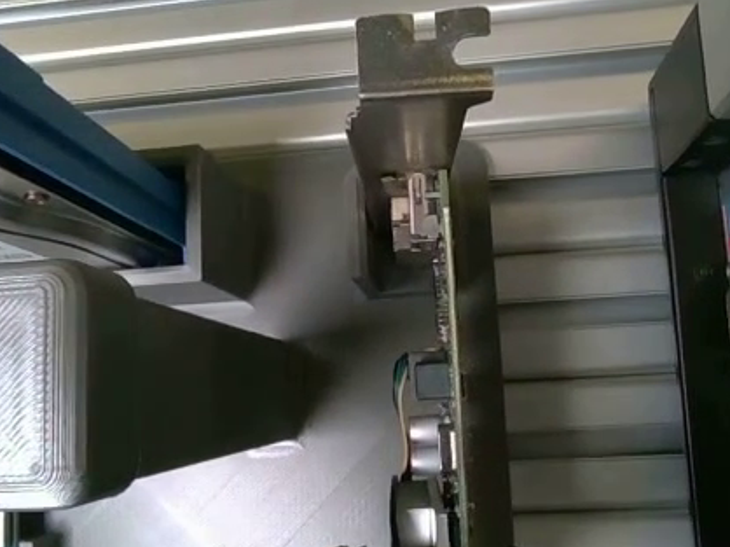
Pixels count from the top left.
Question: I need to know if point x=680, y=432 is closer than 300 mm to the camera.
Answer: Yes

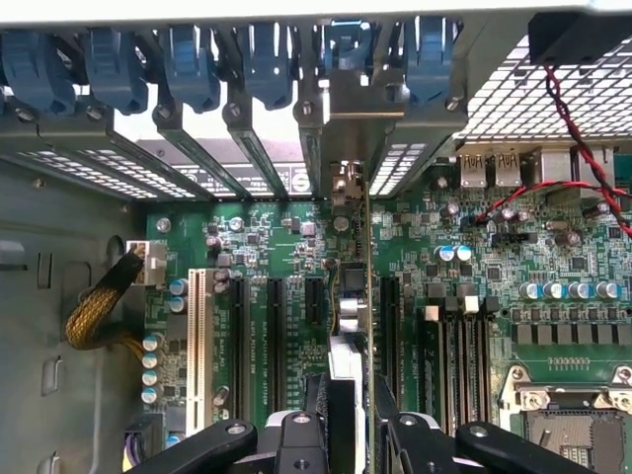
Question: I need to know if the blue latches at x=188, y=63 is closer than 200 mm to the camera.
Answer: Yes

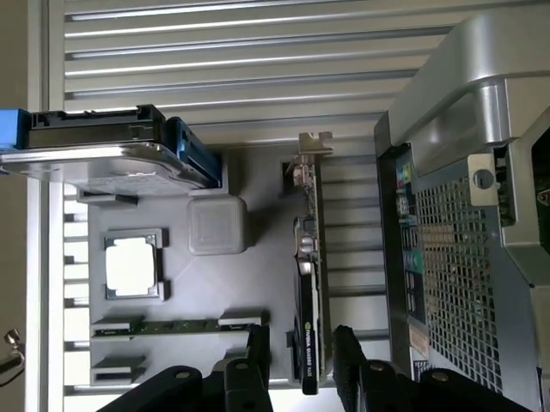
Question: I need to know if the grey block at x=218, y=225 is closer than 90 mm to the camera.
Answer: No

